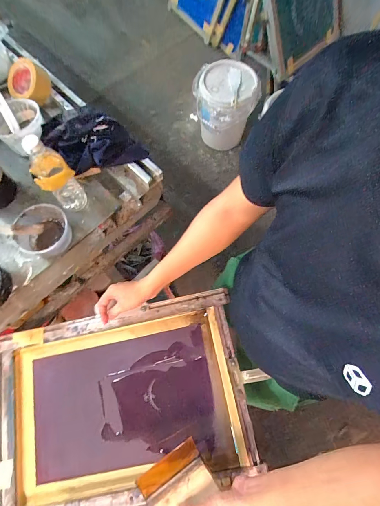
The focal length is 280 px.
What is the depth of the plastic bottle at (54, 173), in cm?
62.0
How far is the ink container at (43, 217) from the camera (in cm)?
65.5
